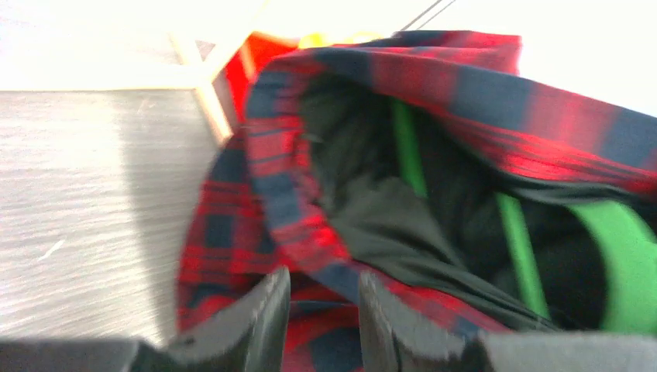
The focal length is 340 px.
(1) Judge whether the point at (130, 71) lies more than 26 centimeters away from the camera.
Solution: Yep
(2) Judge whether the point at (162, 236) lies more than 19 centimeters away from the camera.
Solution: Yep
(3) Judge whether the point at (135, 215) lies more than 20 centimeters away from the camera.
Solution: Yep
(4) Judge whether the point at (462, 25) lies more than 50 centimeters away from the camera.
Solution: Yep
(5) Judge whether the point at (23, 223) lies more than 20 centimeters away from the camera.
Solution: Yep
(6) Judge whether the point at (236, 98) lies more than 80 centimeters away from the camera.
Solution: Nope
